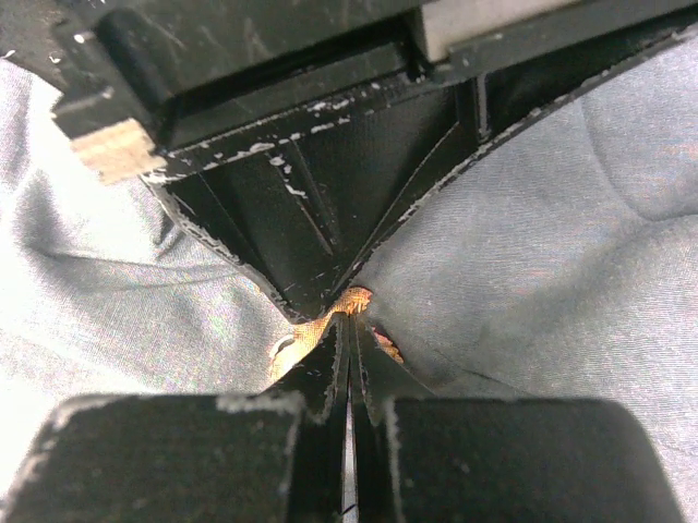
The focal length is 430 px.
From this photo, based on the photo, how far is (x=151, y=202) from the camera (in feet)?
0.45

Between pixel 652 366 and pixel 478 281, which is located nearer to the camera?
pixel 652 366

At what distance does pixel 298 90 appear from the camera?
0.06 meters

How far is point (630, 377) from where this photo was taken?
10.9cm

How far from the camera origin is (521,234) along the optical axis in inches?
6.09

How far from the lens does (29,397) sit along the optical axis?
147 millimetres

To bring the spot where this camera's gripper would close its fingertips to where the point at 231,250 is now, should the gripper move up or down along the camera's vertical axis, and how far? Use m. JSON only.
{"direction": "up", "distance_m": 0.023}

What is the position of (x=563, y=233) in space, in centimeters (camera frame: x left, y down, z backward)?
(-7.6, -1.2, -15.3)

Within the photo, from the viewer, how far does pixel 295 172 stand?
0.09 m

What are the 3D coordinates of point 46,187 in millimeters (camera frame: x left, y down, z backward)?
(96, -24, -131)

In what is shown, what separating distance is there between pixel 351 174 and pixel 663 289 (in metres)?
0.09

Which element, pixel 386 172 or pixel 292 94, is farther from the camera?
pixel 386 172

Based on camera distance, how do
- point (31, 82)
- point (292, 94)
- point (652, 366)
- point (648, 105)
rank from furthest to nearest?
point (648, 105)
point (31, 82)
point (652, 366)
point (292, 94)

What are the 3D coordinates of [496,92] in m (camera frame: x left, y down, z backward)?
(-0.027, -0.032, -0.079)

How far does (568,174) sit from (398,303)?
0.08m

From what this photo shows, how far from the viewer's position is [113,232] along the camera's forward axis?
134mm

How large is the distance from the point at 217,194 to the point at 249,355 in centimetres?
7.6

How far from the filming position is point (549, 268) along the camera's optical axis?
0.15 meters

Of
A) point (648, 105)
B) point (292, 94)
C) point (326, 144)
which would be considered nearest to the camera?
point (292, 94)

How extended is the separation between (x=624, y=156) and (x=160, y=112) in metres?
0.16

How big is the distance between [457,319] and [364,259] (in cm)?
5.6

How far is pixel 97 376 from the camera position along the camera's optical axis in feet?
0.49

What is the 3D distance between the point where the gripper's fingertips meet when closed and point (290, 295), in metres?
0.03

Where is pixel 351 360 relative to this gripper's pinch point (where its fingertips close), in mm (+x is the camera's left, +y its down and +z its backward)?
(-1, 3, 49)

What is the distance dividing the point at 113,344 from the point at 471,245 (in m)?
0.13

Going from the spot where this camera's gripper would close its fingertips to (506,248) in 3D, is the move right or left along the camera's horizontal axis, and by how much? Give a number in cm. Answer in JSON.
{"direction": "right", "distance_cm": 5.7}
